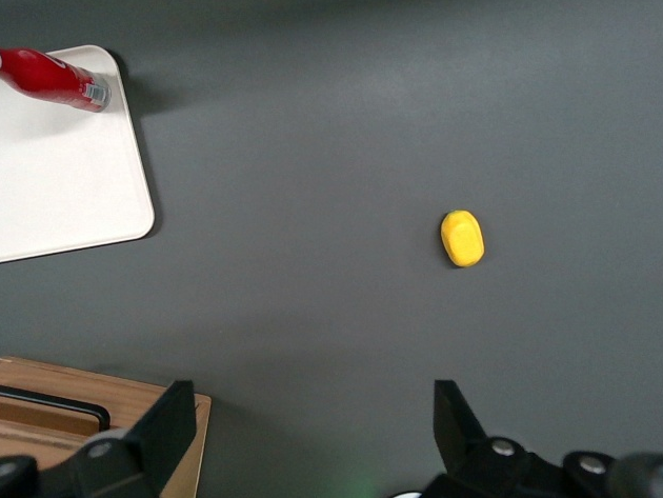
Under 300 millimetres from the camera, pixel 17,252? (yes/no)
no
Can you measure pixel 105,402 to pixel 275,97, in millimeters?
486 millimetres
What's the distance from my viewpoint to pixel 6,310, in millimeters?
617 millimetres
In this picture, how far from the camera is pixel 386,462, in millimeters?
658 millimetres
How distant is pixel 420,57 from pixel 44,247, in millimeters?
608 millimetres
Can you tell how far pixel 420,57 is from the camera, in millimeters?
555 millimetres
